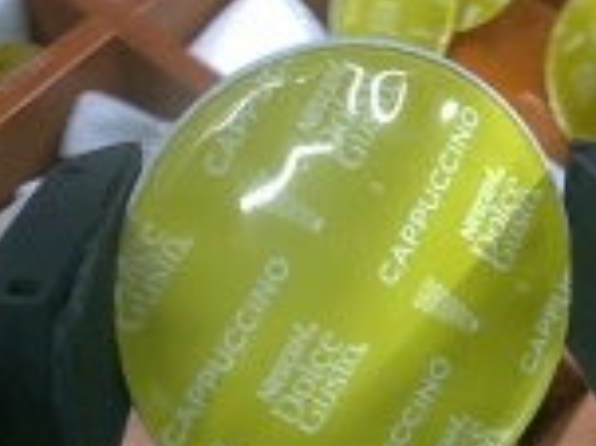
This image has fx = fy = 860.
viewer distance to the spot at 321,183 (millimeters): 84
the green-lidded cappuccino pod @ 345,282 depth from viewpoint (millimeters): 84
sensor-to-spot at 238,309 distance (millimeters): 83
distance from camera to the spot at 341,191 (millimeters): 84
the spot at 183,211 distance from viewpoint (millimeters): 83
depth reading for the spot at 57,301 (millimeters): 69
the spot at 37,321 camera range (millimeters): 67
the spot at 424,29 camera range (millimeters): 227
